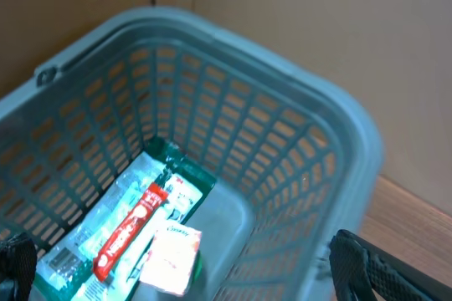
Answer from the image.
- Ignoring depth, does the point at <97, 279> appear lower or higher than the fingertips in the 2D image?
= lower
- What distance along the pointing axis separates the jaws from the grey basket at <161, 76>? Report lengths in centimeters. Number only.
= 29.4
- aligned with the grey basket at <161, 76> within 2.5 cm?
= no
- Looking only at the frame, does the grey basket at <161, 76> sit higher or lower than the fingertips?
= higher
